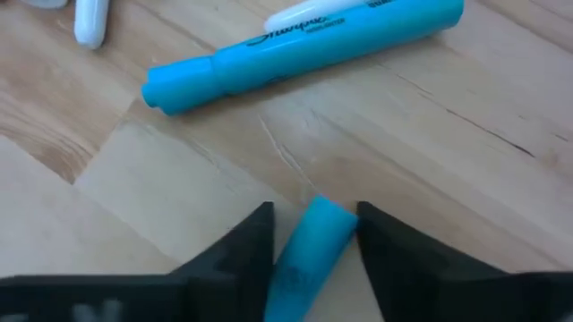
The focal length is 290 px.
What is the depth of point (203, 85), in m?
0.102
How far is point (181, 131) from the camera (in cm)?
11.3
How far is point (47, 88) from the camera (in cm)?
11.8
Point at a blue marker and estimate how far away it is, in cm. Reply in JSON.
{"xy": [380, 23], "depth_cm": 9.9}
